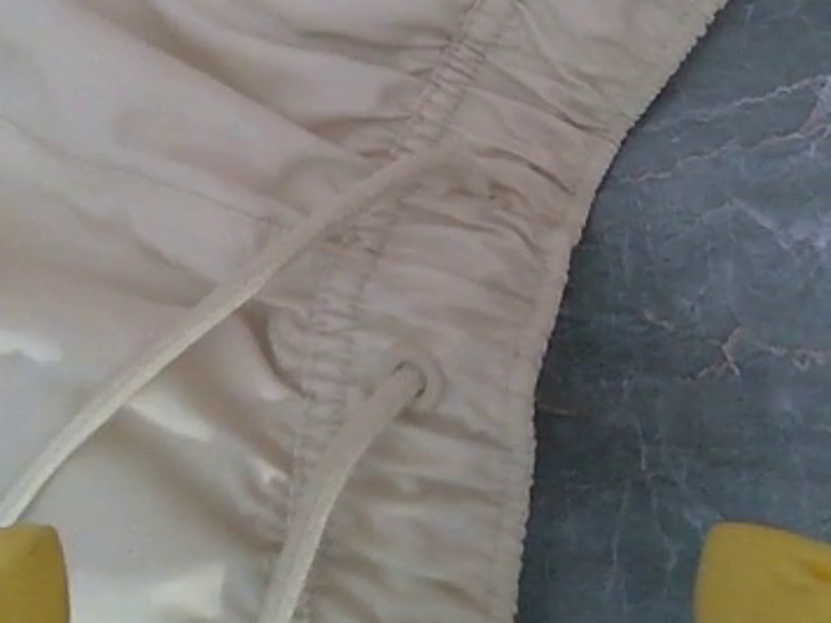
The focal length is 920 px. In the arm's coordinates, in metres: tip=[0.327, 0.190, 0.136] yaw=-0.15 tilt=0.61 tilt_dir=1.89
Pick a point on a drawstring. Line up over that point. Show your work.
Drawstring: at (409, 386)
Where the gripper would land: (529, 432)
Offset right in the picture ≈ -0.023 m
Offset up in the picture ≈ 0.010 m
Picture right, in the arm's axes = (cos(yaw), sin(yaw)) = (cos(-0.15), sin(-0.15)) = (0.989, -0.149)
Picture up, in the arm's axes = (-sin(yaw), cos(yaw)) = (0.149, 0.989)
Move = offset right × picture right + offset up × picture up = -0.023 × (0.989, -0.149) + 0.010 × (0.149, 0.989) = (-0.021, 0.013) m
New position = tip + move = (0.327, 0.190) + (-0.021, 0.013) = (0.306, 0.203) m
Distance to move = √((-0.021)² + 0.013²) = 0.025 m
Lined up before moving (within 0.02 m)? 0.025 ≥ 0.02, so no
